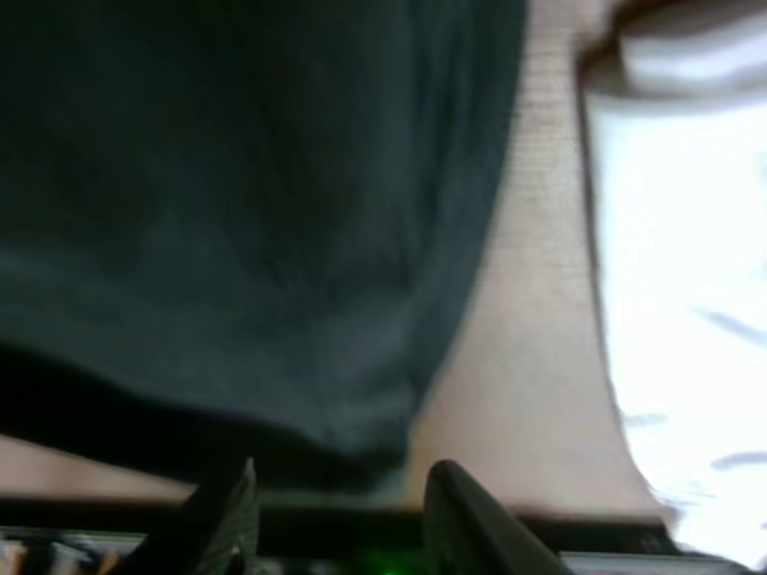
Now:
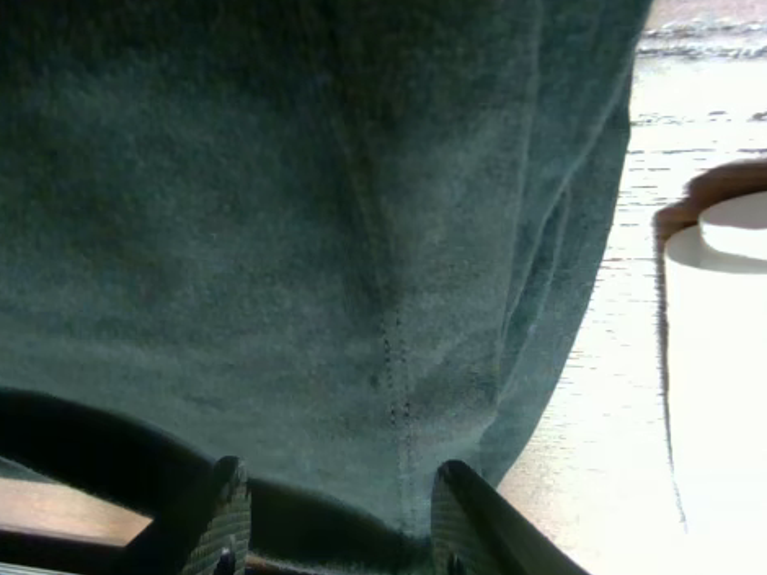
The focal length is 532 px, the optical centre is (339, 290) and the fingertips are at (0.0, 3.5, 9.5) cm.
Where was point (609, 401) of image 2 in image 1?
[537, 286]
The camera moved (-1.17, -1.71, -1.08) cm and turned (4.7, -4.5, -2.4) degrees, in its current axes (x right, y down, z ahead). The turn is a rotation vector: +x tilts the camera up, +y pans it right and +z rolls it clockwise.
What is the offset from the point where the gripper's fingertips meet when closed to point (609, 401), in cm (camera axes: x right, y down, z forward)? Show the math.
In image 1: (537, 286)
Lens distortion: small
Corrected for the turn = (537, 286) rotated by (-4.7, 4.5, 2.4) degrees = (586, 340)
Disparity in y = 340 - 401 = -61 px
Pixels from centre = 340 - 290 = 50 px
Depth = (focal length · move down - pixels from centre · move ahead) / disparity = (532 · (-1.71) - 50 · (-1.08)) / (-61) = (-909.72 - (-54)) / (-61) = -855.72 / (-61) = 14.0 cm
Right of the camera = (x - centre x) · depth / focal length = (609 - 339) · 14.0 / 532 = 7.1 cm
Down from the camera = (y - centre y) · depth / focal length = (401 - 290) · 14.0 / 532 = 2.9 cm
From the fingertips = (right, down, depth) - fingertips = (7.1, 2.9, 14.0) - (0.0, 3.5, 9.5) = (7.1, -0.6, 4.5) cm
Between the fingers? no
